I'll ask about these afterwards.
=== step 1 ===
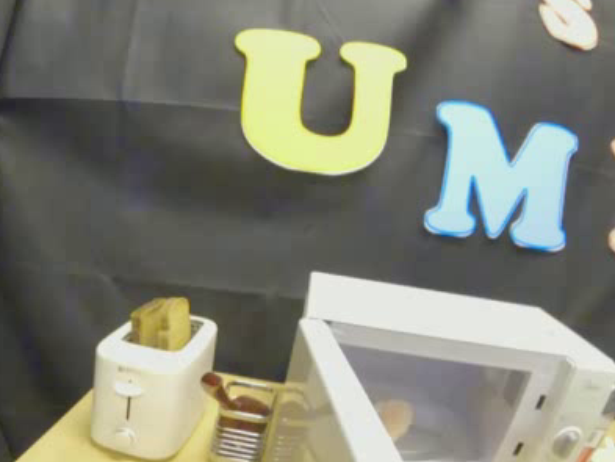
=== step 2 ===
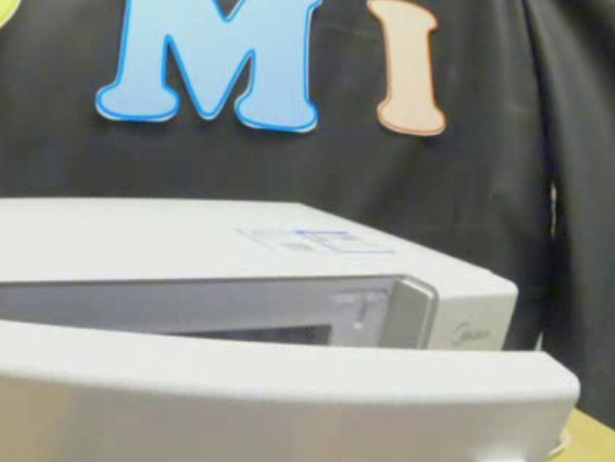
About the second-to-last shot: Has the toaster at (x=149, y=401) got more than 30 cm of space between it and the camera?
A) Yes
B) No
A) Yes

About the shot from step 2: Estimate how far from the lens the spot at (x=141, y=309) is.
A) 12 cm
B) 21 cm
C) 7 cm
B) 21 cm

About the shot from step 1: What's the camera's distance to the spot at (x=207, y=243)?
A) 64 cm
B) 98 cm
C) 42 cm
B) 98 cm

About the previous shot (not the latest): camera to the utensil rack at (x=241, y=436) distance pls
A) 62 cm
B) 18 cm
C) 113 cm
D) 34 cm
A) 62 cm

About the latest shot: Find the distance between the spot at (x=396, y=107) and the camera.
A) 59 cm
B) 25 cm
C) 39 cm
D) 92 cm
D) 92 cm

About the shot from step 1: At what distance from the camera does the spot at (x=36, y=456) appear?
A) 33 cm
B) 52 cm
B) 52 cm

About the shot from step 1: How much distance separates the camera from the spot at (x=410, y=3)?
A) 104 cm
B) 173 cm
A) 104 cm

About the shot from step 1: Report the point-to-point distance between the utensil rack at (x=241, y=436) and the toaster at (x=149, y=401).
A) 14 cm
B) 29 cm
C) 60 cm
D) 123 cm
A) 14 cm

